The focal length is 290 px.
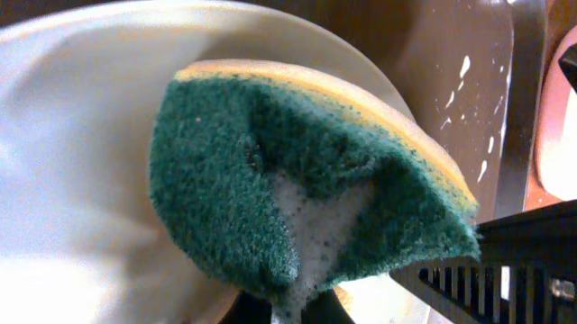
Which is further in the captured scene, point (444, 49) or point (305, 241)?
point (444, 49)

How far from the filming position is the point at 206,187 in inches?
3.20

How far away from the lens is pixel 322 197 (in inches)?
3.29

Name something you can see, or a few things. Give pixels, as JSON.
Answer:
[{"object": "plate", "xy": [72, 135]}]

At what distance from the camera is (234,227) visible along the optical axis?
82 mm

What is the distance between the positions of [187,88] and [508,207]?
0.908ft

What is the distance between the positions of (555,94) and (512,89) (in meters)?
0.111

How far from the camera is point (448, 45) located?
16.5 centimetres

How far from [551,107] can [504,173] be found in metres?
0.115

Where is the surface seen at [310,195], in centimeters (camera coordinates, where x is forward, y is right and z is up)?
(8.4, 0.6, -0.9)

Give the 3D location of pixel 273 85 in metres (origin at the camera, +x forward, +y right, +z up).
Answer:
(0.081, -0.004, 0.022)

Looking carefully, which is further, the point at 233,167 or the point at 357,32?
the point at 357,32

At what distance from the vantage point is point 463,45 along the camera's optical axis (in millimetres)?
175

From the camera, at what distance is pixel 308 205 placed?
83 millimetres

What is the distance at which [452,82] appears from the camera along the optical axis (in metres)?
0.172

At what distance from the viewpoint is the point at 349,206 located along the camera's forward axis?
0.083m

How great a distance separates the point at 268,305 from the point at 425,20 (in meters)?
0.155

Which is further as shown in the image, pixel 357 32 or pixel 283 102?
pixel 357 32
